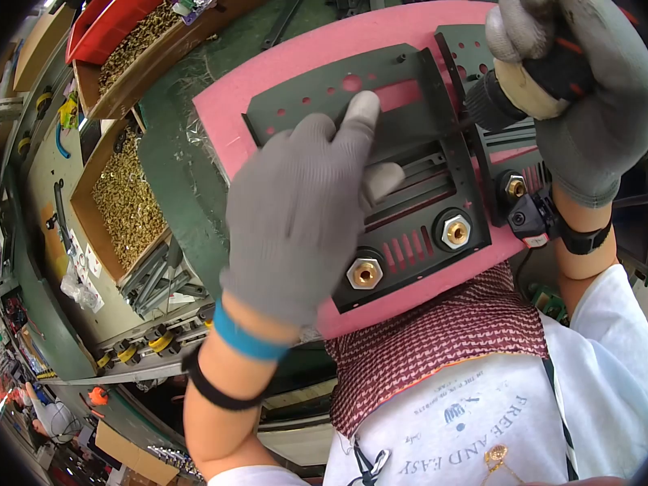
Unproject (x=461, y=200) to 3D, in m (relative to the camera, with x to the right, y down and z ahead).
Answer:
(0.120, -0.037, 0.192)

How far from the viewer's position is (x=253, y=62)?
0.528 ft

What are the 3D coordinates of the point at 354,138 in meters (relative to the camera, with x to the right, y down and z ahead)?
(0.016, -0.056, 0.123)

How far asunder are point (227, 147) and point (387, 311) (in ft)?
0.715

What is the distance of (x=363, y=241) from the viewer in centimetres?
20.1

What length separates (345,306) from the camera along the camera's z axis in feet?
0.678

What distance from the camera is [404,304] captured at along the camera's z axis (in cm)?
24.2

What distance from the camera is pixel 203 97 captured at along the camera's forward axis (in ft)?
0.561

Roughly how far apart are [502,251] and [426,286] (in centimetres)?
10.0

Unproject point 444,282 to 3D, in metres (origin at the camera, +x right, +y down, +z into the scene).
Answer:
(0.127, 0.042, 0.238)

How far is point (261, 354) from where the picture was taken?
135mm

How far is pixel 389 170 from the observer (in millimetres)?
156

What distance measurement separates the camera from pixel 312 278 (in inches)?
5.01

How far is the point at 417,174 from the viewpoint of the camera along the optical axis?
0.196 meters
